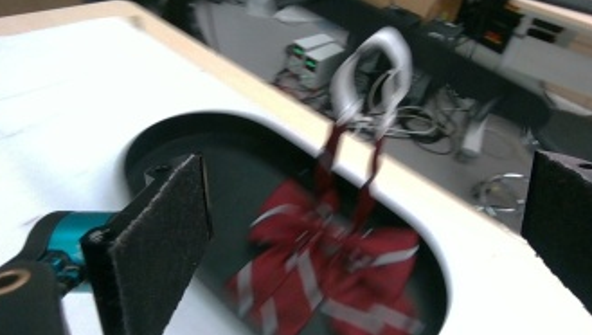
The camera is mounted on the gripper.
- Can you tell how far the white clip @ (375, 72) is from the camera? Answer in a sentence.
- From the lens, the white clip @ (375, 72) is about 62 in away.
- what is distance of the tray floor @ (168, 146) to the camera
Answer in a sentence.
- The distance between the lens and the tray floor @ (168, 146) is 15 in.
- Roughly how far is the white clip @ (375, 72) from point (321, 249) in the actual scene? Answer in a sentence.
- The direct distance between the white clip @ (375, 72) and point (321, 249) works out to 53 in.
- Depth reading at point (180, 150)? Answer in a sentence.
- Looking through the camera, point (180, 150) is about 15 in away.
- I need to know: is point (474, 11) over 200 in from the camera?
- no
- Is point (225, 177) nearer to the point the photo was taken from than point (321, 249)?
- no
